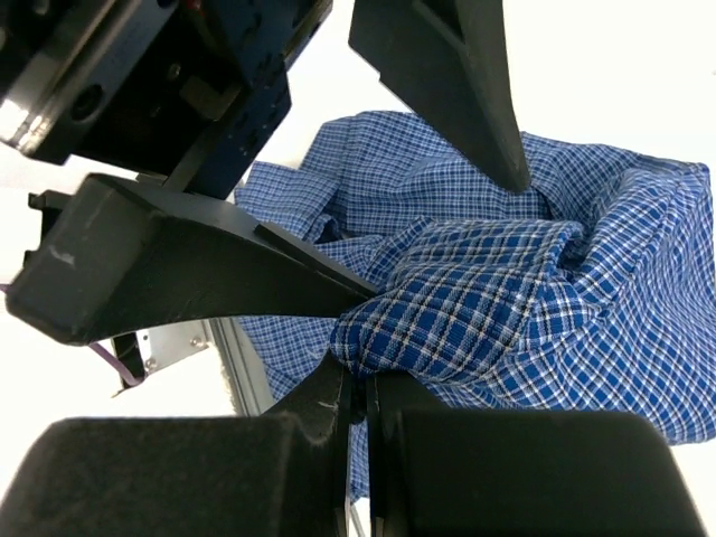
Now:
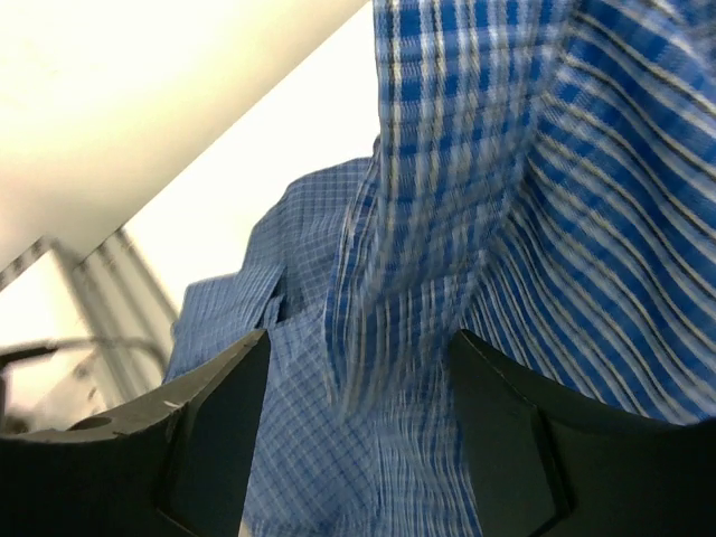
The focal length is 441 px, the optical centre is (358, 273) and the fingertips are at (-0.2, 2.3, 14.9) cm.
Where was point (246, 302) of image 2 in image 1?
[301, 209]
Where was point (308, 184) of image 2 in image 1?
[380, 122]
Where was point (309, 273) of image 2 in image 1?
[357, 204]
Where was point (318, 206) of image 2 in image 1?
[382, 146]
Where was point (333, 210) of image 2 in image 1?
[393, 157]
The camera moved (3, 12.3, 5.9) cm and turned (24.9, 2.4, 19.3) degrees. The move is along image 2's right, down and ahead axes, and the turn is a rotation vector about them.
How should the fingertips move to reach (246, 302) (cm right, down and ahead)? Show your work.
Match in image 1: (301, 209)
Lens distortion: small
Without the rotation = (301, 209) rotated by (-24.9, -2.4, -19.3) degrees = (294, 429)
Shift in y = 429 - 302 = 127 px
Pixels from centre = 429 - 273 = 156 px
Depth = (focal length * move down - pixels from centre * move ahead) / shift = (441 * 12.3 - 156 * 5.9) / 127 = (5424.3 - 920.4) / 127 = 4503.9 / 127 = 35.5 cm
Right of the camera = (x - centre x) * depth / focal length = (246 - 358) * 35.5 / 441 = -9.0 cm
Down from the camera = (y - centre y) * depth / focal length = (302 - 273) * 35.5 / 441 = 2.3 cm
Offset = (right, down, depth) - fingertips = (-9.0, 2.3, 35.5) - (-0.2, 2.3, 14.9) = (-8.8, 0.0, 20.6) cm
Would closing now pinch that exact spot? no
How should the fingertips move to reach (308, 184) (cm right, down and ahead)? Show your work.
Match in image 1: (380, 122)
Lens distortion: small
Without the rotation = (380, 122) rotated by (-24.9, -2.4, -19.3) degrees = (344, 320)
Shift in y = 320 - 184 = 136 px
Pixels from centre = 320 - 273 = 47 px
Depth = (focal length * move down - pixels from centre * move ahead) / shift = (441 * 12.3 - 47 * 5.9) / 136 = (5424.3 - 277.3) / 136 = 5147 / 136 = 37.8 cm
Right of the camera = (x - centre x) * depth / focal length = (308 - 358) * 37.8 / 441 = -4.3 cm
Down from the camera = (y - centre y) * depth / focal length = (184 - 273) * 37.8 / 441 = -7.6 cm
Offset = (right, down, depth) - fingertips = (-4.3, -7.6, 37.8) - (-0.2, 2.3, 14.9) = (-4.1, -9.9, 22.9) cm
Would closing now pinch that exact spot? no
